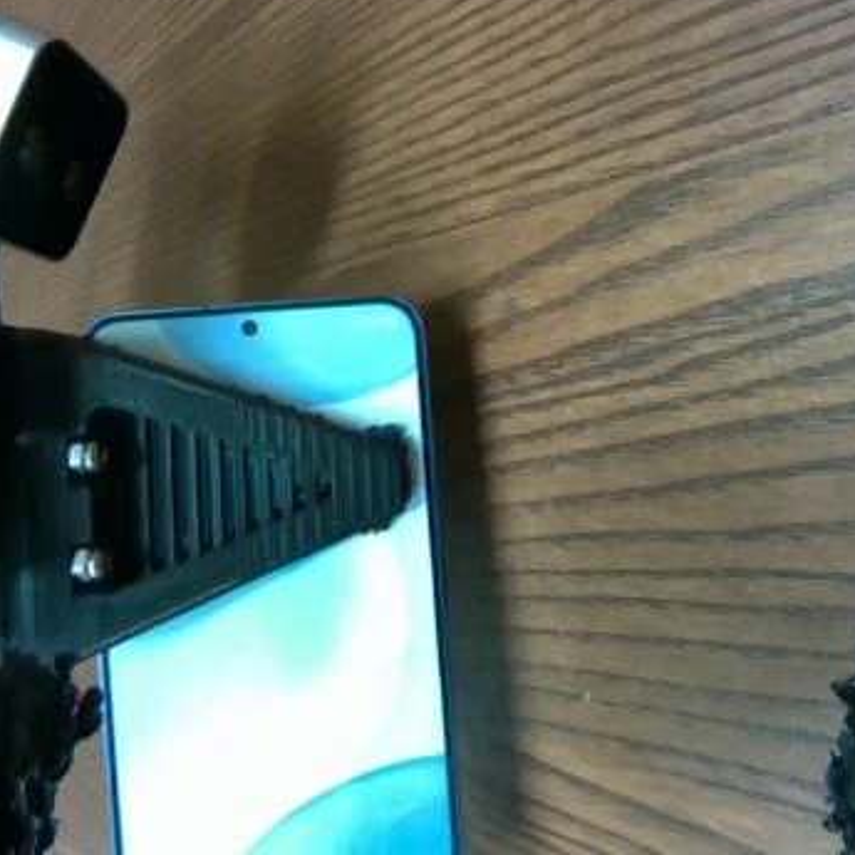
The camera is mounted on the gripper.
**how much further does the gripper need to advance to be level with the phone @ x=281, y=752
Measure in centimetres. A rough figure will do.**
6 centimetres

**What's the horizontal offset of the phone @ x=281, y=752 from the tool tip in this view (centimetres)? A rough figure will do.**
left by 4 centimetres

